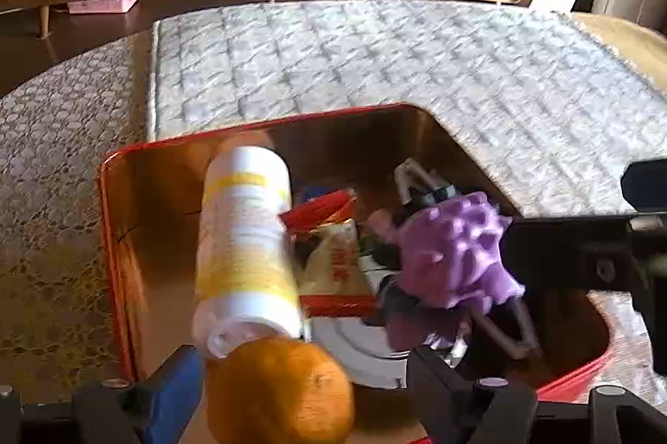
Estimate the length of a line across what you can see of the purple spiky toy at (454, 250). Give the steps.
Physical size ≈ 4.2 cm
Edge pixels: (445, 199), (465, 306)
Apparent size = sqrt((465 - 445)^2 + (306 - 199)^2) = 109 px
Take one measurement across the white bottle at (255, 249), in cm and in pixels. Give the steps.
Physical size ≈ 3.9 cm
Edge pixels: (197, 255), (287, 247)
Apparent size = sqrt((287 - 197)^2 + (255 - 247)^2) = 90 px
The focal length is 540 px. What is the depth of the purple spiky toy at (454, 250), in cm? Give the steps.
Distance from the camera = focal length * physical size / apparent size = 540 * 4.2 / 109 = 20.8 cm
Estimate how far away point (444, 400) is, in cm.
10.4
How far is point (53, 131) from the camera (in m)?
0.384
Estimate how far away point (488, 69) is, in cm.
47.7
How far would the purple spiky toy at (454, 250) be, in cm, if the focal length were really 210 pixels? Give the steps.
Distance from the camera = focal length * physical size / apparent size = 210 * 4.2 / 109 = 8.1 cm
